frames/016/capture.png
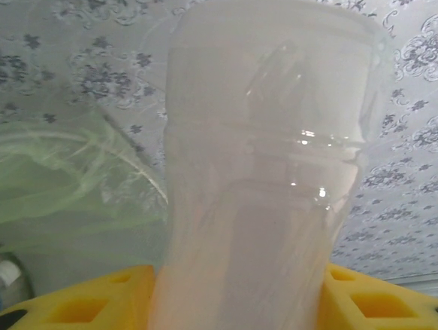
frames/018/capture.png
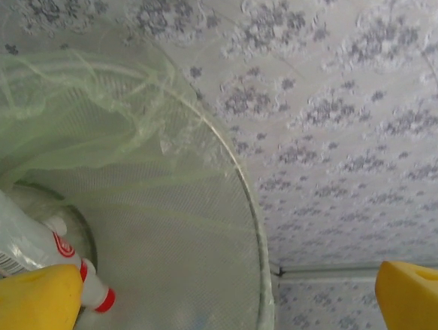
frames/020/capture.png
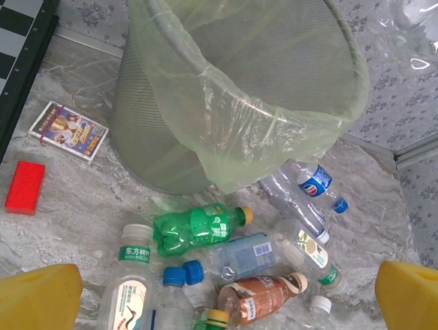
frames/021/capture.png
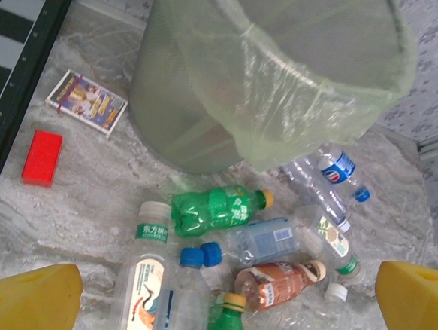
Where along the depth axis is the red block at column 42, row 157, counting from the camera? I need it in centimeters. 34 centimetres
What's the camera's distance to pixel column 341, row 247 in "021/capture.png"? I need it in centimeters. 47 centimetres
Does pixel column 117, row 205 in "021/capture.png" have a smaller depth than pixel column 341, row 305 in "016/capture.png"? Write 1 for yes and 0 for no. 0
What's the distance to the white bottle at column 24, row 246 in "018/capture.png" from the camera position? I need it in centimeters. 25 centimetres
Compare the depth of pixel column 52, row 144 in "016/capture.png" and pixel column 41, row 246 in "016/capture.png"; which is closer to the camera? Pixel column 52, row 144 in "016/capture.png"
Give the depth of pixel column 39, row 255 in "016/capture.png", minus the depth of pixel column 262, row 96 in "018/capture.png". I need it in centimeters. 10 centimetres
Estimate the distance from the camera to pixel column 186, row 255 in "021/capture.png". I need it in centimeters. 38 centimetres
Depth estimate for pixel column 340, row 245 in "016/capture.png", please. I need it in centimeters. 56 centimetres
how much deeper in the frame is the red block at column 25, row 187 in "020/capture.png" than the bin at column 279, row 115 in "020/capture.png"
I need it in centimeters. 13 centimetres
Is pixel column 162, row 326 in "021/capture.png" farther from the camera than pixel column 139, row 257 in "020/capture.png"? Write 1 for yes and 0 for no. 0
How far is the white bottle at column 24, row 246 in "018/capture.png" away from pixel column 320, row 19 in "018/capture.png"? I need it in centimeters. 30 centimetres
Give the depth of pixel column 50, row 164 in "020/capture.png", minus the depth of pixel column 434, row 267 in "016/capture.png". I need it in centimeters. -24 centimetres
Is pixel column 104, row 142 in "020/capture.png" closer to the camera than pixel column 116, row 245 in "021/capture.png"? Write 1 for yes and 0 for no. 0
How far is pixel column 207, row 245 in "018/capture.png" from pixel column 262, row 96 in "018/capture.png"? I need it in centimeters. 16 centimetres
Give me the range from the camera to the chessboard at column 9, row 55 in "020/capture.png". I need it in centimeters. 40 centimetres
